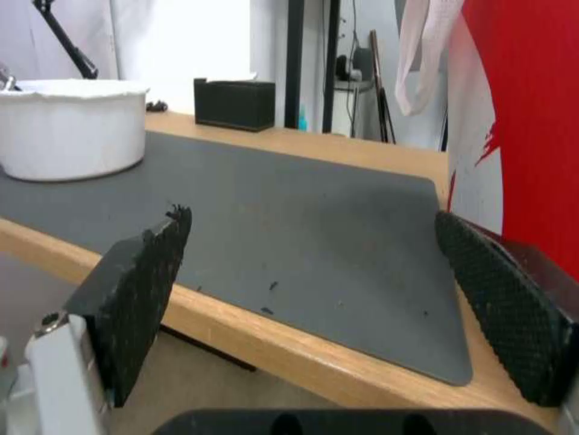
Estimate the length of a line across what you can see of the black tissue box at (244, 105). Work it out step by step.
True size ≈ 22.9 cm
Opposite edges: (195, 103), (274, 107)
Apparent size = √((274 - 195)² + (107 - 103)²) = 79 px
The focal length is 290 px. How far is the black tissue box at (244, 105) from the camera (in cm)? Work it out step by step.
Distance from the camera = focal length · true size / apparent size = 290 · 22.9 / 79 = 84.1 cm
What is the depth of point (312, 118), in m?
1.49
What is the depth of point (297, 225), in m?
0.37
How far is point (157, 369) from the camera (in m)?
1.28
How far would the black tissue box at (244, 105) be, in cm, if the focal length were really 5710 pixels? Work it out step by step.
Distance from the camera = focal length · true size / apparent size = 5710 · 22.9 / 79 = 1655.2 cm
